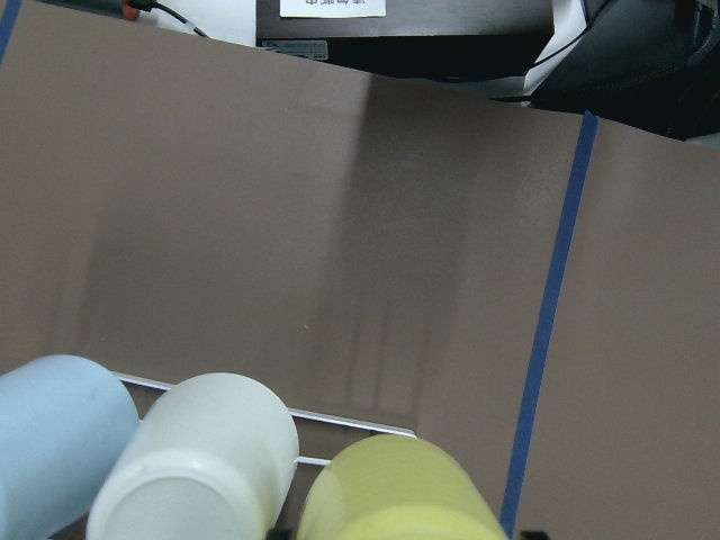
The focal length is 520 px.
Is the camera closer to the spot at <72, 512> than to the spot at <313, 174>? Write 1 for yes and 0 for no. 1
What's the distance to the spot at <150, 251> from the camera position? ~340 mm.
Tell me the distance between the spot at <72, 512> and the spot at <251, 335>. ~146 mm.
depth from camera for the spot at <86, 83> ~352 mm.
What's the distance to the spot at <74, 62> from the camera position? ~353 mm.
Does the spot at <251, 335> sit beyond the 200 mm mark from the camera? Write 1 for yes and 0 for no. 1
Distance of the spot at <150, 251> relative to the spot at <313, 174>? ~118 mm.
Can you estimate how far the spot at <36, 65> is from the spot at <86, 83>? ~37 mm.
